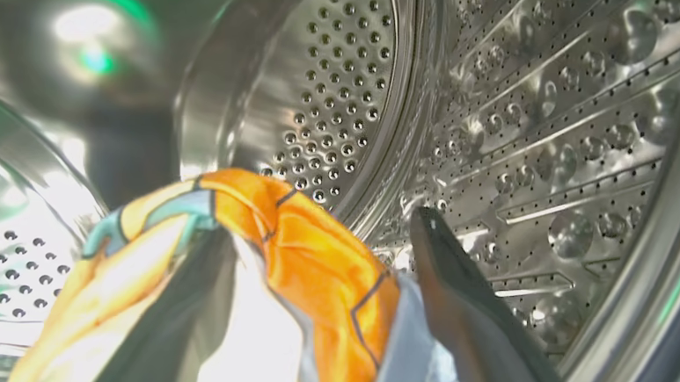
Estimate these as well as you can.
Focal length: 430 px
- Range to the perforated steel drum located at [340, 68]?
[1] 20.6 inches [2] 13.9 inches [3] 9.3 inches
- 2
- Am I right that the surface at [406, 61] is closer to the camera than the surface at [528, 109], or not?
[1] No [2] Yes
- 1
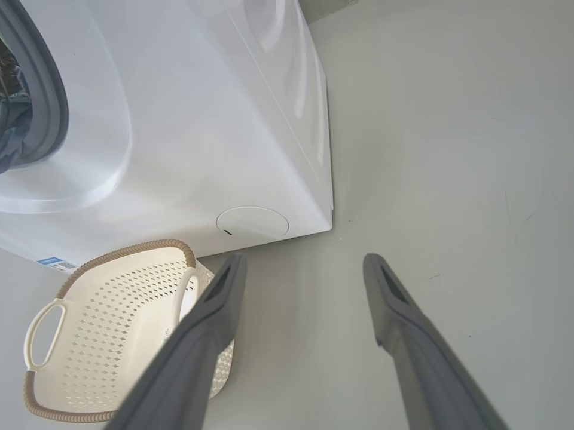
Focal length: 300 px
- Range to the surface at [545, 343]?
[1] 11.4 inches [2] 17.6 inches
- 1
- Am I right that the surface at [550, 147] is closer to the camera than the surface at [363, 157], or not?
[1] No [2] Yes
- 2
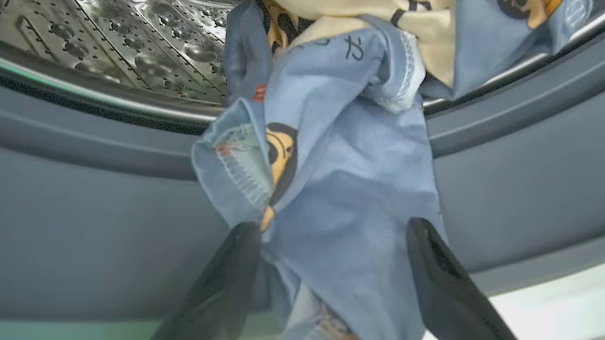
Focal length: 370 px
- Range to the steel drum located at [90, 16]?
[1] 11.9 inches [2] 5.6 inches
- 1
